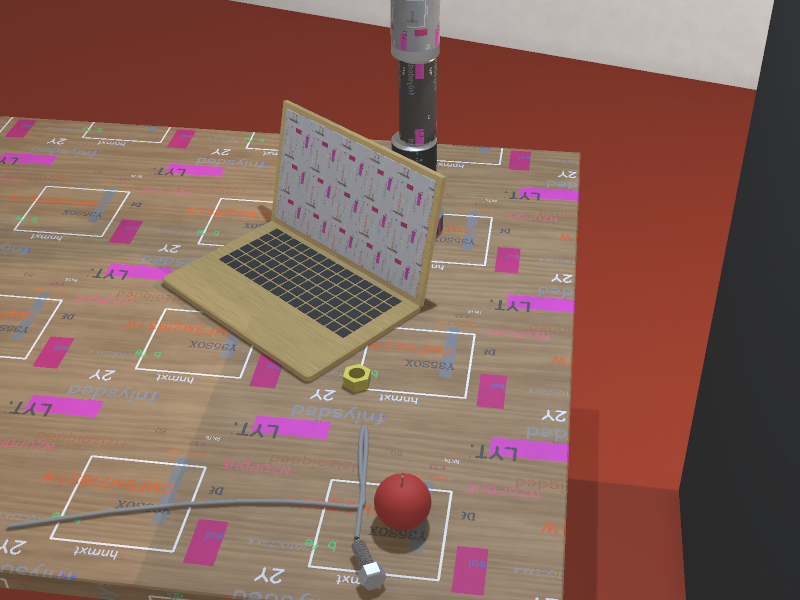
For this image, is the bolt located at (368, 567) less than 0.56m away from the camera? No
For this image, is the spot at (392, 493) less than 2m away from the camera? Yes
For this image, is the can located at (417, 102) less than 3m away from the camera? Yes
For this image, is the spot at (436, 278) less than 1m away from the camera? No
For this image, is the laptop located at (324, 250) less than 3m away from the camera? Yes
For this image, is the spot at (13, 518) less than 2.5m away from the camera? Yes
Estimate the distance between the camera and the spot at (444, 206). 1.81m
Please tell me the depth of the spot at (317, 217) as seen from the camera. 1.69m
